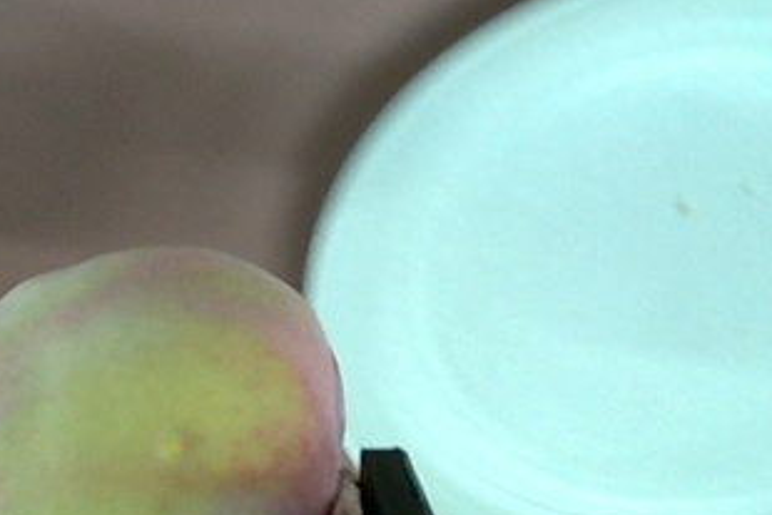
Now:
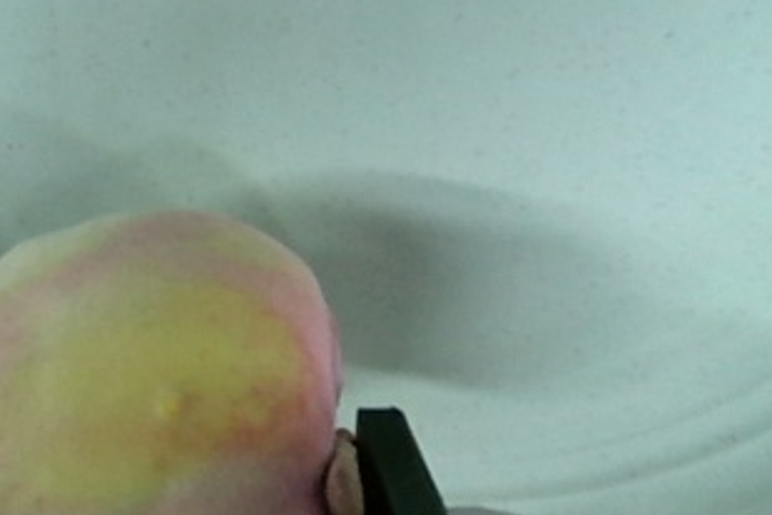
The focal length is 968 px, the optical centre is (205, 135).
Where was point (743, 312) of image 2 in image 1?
out of view
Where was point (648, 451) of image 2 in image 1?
out of view
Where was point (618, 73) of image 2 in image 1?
out of view
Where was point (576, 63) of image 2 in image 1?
out of view
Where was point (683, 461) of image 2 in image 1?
out of view
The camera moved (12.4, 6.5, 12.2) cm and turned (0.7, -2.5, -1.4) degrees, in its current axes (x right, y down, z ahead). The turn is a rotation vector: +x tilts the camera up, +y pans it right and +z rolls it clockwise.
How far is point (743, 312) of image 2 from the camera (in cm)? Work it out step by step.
Same point in image 1: out of view, so can't triangulate
Estimated depth ≈ 15.1 cm
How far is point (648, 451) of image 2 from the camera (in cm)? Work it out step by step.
Same point in image 1: out of view, so can't triangulate
Estimated depth ≈ 16.3 cm
